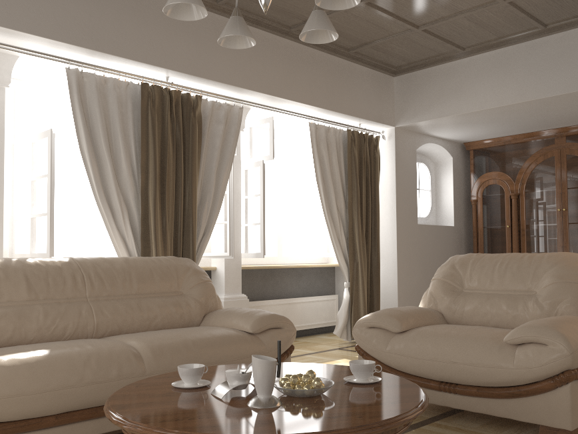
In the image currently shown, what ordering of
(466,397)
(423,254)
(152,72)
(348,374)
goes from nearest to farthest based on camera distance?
1. (348,374)
2. (466,397)
3. (152,72)
4. (423,254)

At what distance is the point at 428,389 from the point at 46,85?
11.7ft

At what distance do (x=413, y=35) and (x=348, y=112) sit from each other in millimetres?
965

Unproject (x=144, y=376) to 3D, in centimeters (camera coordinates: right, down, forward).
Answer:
(-69, 76, 283)

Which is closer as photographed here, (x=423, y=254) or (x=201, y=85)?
(x=201, y=85)

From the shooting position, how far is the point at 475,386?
2.99m

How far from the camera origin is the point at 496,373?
287 centimetres

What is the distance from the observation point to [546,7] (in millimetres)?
4817

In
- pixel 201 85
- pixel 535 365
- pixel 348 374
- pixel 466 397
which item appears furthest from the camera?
pixel 201 85

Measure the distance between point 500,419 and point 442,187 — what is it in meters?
4.57

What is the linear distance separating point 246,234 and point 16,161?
214 centimetres

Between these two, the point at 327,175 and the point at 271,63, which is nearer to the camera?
the point at 271,63

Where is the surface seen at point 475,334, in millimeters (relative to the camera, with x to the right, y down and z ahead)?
(985, 618, 3081)

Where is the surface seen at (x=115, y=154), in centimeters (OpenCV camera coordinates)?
(-127, -46, 436)

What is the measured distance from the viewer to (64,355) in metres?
2.64

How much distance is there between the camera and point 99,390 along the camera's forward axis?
105 inches

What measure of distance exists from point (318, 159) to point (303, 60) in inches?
37.5

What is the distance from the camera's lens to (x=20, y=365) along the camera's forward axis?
249cm

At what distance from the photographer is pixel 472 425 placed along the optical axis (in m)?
3.03

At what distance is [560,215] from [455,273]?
344cm

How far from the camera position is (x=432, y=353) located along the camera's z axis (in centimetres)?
313

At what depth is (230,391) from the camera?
2.17 meters
